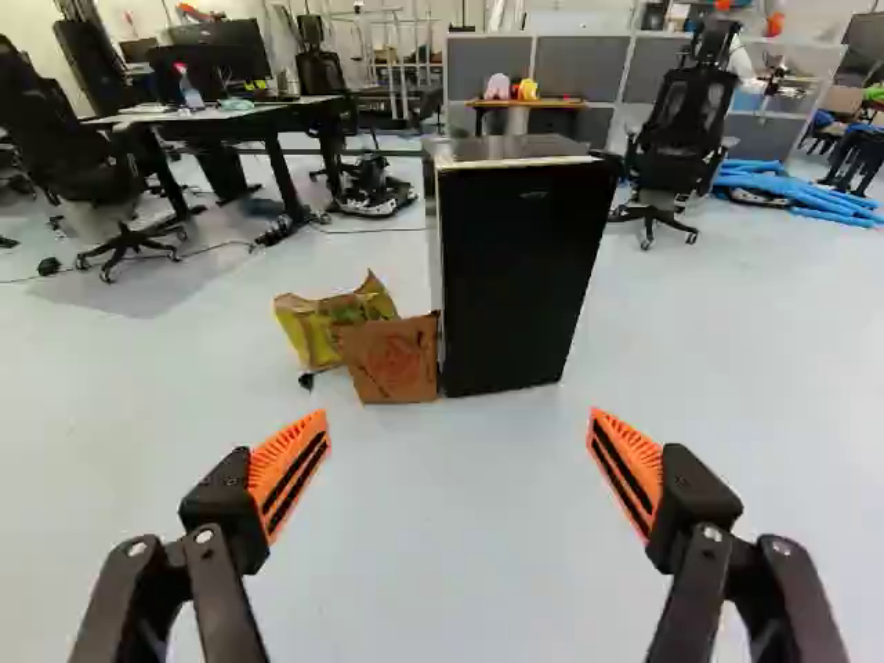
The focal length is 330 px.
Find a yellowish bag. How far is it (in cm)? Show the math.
Location: (308, 321)
Opposite edges: (291, 340), (385, 288)
Apparent size = √((385 − 291)² + (340 − 288)²) = 107 px
Real size ≈ 43.5 cm
Distance = focal length × real size / apparent size = 330 × 43.5 / 107 = 134.2 cm
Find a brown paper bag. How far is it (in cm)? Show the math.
Location: (388, 352)
Opposite edges: (349, 368), (435, 356)
Apparent size = √((435 − 349)² + (368 − 356)²) = 87 px
Real size ≈ 30.4 cm
Distance = focal length × real size / apparent size = 330 × 30.4 / 87 = 115.3 cm
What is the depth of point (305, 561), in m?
0.838
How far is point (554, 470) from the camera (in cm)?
102.5
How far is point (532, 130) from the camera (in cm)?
326.4
